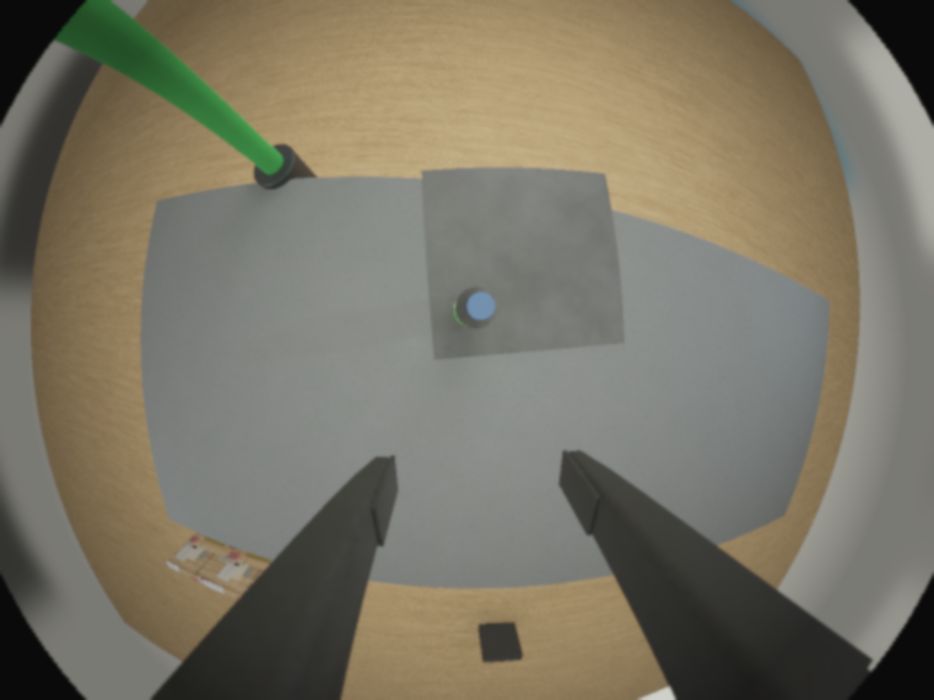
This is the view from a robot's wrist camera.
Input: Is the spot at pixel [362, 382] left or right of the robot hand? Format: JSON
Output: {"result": "left"}
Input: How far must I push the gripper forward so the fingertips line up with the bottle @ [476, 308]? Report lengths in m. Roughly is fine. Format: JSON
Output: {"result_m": 0.25}
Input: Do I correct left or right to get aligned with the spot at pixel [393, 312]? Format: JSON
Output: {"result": "left"}
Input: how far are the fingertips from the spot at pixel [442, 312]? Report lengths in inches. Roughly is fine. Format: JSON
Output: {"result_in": 16}
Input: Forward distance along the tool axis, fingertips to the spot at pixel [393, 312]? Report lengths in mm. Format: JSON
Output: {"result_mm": 401}
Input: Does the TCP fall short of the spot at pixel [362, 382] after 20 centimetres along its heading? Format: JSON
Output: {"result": true}
